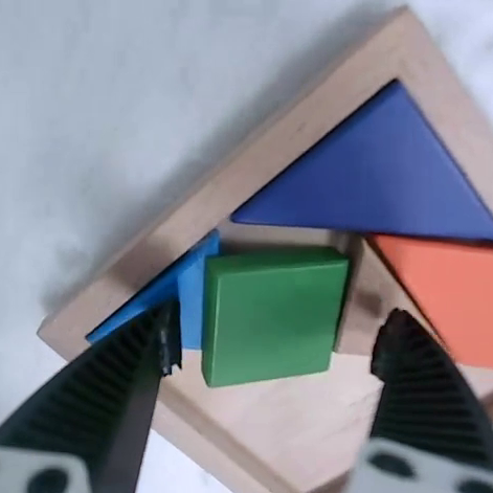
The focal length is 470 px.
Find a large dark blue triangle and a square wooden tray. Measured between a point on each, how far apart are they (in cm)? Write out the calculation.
Large dark blue triangle: at (383, 167), depth ≈ 10.8 cm
Square wooden tray: at (226, 194), depth ≈ 11.2 cm
Difference across the image ≈ 3.6 cm
Depth difference = 11.2 - 10.8 = 0.4 cm
Straight-line distance = √(difference across the image² + depth difference²) = √(3.6² + 0.4²) = 3.6 cm
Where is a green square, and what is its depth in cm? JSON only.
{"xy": [272, 314], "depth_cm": 12.1}
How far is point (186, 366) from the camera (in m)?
0.144
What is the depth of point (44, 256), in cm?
13.0
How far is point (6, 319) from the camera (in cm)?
13.9
